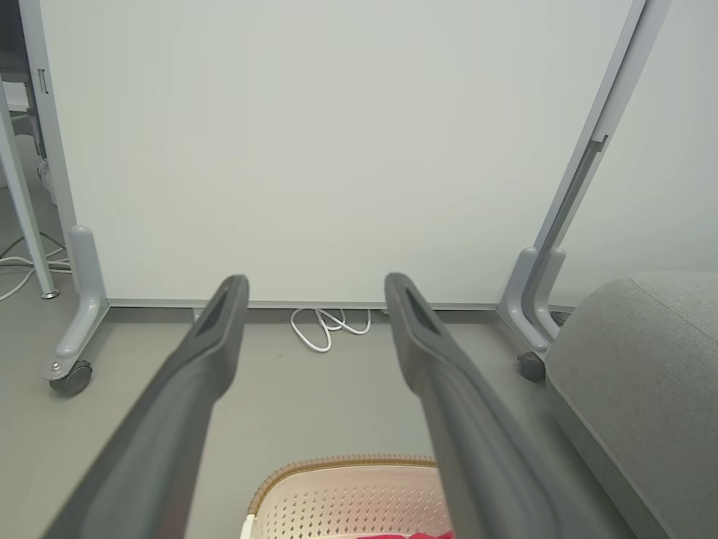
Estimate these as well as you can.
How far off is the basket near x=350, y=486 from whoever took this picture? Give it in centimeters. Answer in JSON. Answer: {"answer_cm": 46.0}
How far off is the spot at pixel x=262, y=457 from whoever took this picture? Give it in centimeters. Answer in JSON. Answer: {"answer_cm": 58.5}
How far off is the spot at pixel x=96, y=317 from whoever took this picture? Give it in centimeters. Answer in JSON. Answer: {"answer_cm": 68.6}
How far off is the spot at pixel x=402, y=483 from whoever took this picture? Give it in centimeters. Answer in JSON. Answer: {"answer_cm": 47.2}
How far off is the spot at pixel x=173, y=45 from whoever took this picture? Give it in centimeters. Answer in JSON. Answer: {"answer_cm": 52.5}
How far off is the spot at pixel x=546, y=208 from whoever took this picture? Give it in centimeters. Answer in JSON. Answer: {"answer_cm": 83.3}
